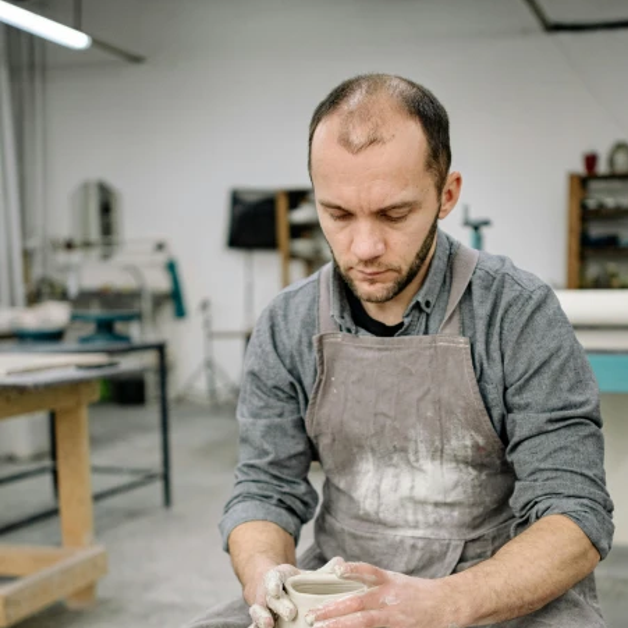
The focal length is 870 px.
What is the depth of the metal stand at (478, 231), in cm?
333.8
